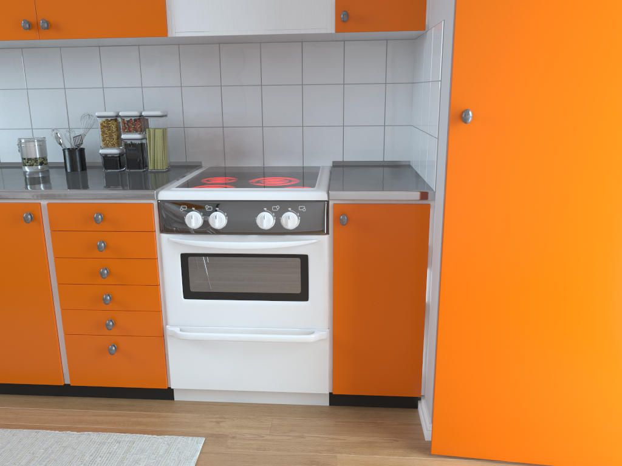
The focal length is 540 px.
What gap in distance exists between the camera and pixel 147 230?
196cm

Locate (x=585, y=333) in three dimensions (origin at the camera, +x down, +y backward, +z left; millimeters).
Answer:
(320, -1618, -875)

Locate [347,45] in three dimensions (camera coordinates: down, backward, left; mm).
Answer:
(-802, -2381, -234)

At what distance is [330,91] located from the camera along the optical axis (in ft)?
7.99

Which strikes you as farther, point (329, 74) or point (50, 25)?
point (329, 74)

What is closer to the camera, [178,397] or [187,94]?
[178,397]

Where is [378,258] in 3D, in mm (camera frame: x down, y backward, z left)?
(111, -1915, -296)

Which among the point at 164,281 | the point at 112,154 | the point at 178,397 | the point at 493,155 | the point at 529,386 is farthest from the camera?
the point at 112,154

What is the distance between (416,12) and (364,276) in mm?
994

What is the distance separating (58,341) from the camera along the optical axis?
2.12 meters

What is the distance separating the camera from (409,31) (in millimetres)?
2049

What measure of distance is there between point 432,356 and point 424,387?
0.75ft

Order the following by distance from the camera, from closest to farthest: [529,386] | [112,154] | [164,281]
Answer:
[529,386]
[164,281]
[112,154]

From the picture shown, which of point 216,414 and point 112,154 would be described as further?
point 112,154

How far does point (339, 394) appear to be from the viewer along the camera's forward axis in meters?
2.06

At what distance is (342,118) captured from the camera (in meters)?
2.46

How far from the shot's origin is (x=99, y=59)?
2488mm

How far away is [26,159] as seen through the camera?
2.41 metres

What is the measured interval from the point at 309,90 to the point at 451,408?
4.80ft

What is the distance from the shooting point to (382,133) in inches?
96.9

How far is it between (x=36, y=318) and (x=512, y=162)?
1.80 metres

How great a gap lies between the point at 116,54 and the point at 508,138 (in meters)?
1.80

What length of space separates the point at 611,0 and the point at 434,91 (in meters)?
0.59
